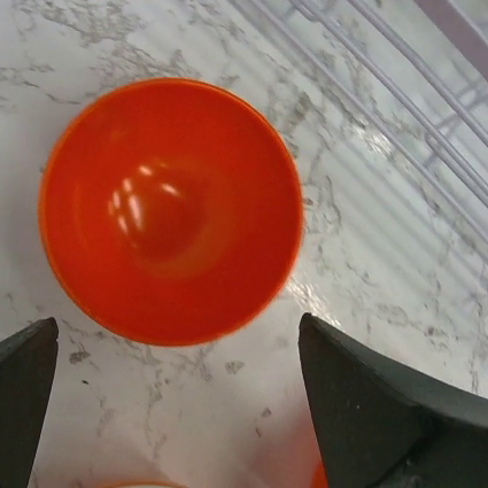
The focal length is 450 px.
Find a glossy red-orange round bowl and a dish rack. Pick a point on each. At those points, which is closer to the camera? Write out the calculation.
Glossy red-orange round bowl: pixel (171, 211), depth ≈ 22.0 cm
Dish rack: pixel (463, 86), depth ≈ 27.5 cm
Comparison: 22.0 < 27.5
Closer to the camera: glossy red-orange round bowl
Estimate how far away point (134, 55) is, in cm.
24.0
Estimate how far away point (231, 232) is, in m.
0.22
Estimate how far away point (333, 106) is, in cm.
26.0
